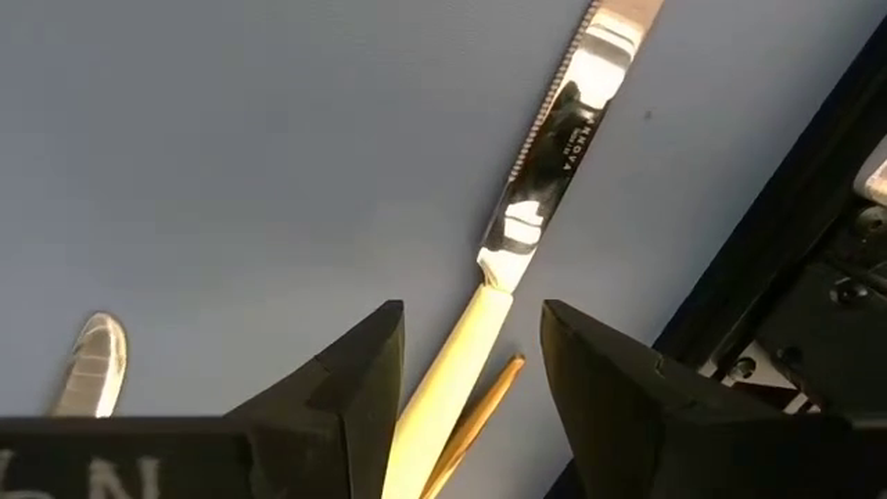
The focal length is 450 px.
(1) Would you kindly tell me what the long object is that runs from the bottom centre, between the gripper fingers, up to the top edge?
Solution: A knife
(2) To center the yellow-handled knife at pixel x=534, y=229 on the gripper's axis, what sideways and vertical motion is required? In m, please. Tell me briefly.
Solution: Move 0.017 m right and 0.014 m up.
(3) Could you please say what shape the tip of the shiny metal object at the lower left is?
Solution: Rounded
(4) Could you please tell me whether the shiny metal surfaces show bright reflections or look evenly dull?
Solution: Bright reflections
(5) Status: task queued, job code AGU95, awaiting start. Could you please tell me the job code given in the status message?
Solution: AGU95
